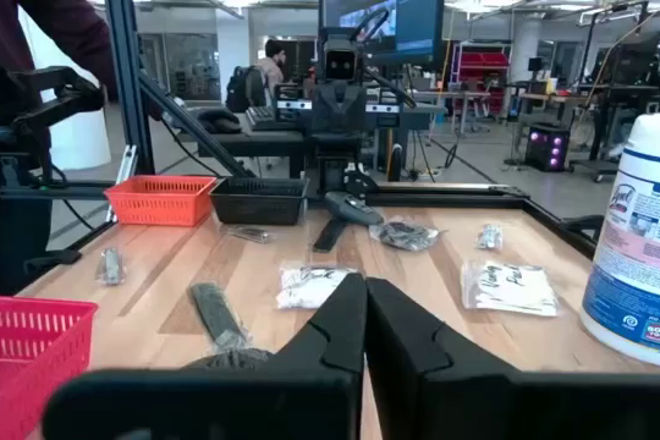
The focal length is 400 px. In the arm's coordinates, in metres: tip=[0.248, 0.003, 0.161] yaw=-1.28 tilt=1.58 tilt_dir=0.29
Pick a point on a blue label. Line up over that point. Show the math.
Blue label: at (659, 322)
Going straight down, the gripper lands: below the picture
Gap right in the picture ≈ 0.281 m
Gap up in the picture ≈ 0.195 m
Picture right, in the arm's axes = (cos(yaw), sin(yaw)) = (cos(-1.28), sin(-1.28)) = (0.287, -0.958)
Picture up, in the arm's axes = (-sin(yaw), cos(yaw)) = (0.958, 0.287)
Move = gap right · picture right + gap up · picture up = 0.281 · (0.287, -0.958) + 0.195 · (0.958, 0.287) = (0.267, -0.213) m
New position = tip + move = (0.248, 0.003) + (0.267, -0.213) = (0.515, -0.210) m
Length of the move = √(0.267² + (-0.213)²) = 0.342 m
Lined up before moving (within 0.02 m)? 0.342 ≥ 0.02, so no
